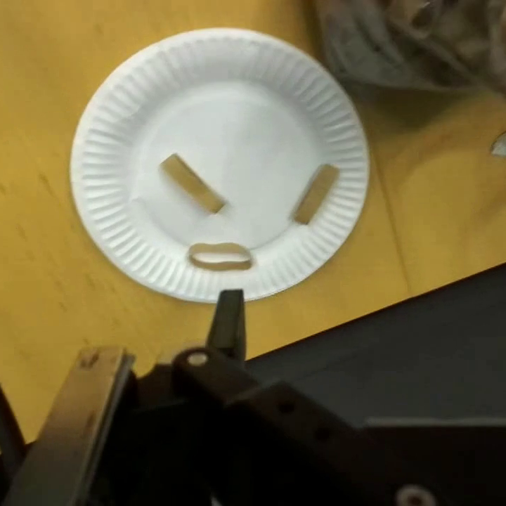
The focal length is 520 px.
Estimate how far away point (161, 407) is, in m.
0.103
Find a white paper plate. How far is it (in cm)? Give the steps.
Pixel: (218, 97)
Edges: (70, 175), (368, 154)
Size in the image = √((368 - 70)² + (175 - 154)²) = 299 px
Actual size ≈ 22.4 cm
Distance = focal length × actual size / size in the image = 520 × 22.4 / 299 = 39.0 cm
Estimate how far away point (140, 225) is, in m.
0.413
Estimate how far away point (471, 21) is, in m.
0.246
